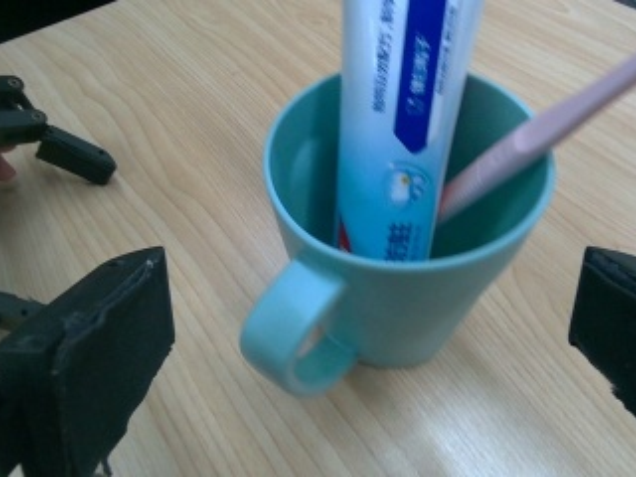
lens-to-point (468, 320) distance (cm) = 20.2
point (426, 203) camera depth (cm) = 13.9
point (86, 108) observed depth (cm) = 32.1
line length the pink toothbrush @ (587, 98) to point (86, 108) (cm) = 32.6
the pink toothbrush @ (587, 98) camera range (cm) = 10.4
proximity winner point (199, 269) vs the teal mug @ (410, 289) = teal mug @ (410, 289)
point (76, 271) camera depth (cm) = 23.8
